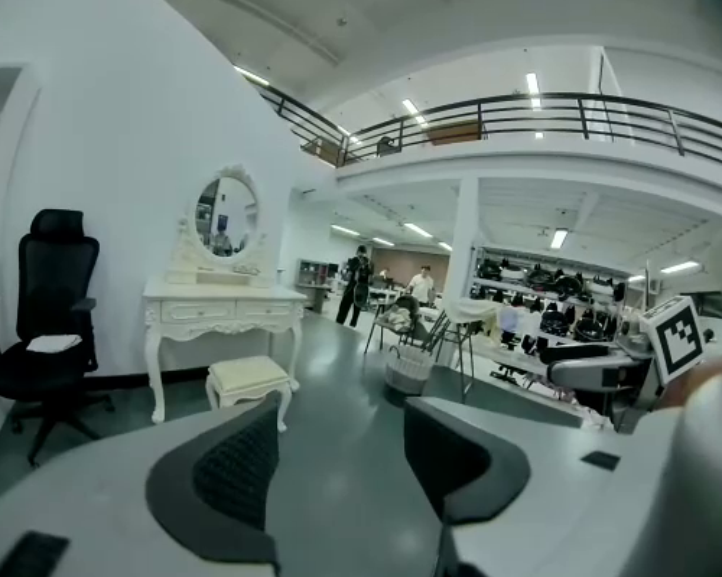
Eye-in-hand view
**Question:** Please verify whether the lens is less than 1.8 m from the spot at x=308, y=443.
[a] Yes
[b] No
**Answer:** [a] Yes

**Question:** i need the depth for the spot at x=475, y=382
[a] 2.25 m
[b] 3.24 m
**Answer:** [a] 2.25 m

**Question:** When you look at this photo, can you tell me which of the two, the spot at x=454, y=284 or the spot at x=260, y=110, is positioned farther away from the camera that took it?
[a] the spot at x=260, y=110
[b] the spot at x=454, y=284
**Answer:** [b] the spot at x=454, y=284

